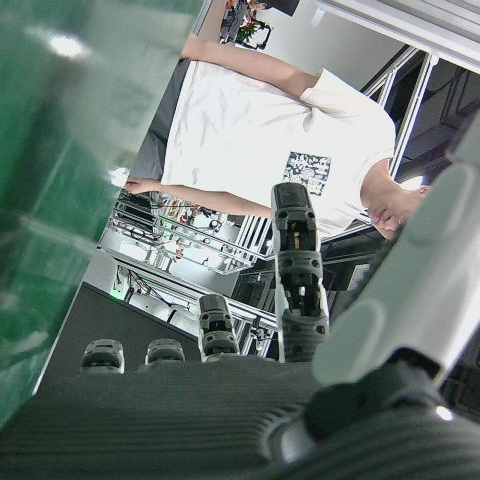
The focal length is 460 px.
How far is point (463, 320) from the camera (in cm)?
6.8
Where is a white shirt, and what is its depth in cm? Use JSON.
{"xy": [243, 137], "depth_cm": 131.9}
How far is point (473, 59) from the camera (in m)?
0.486
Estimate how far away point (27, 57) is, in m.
0.089
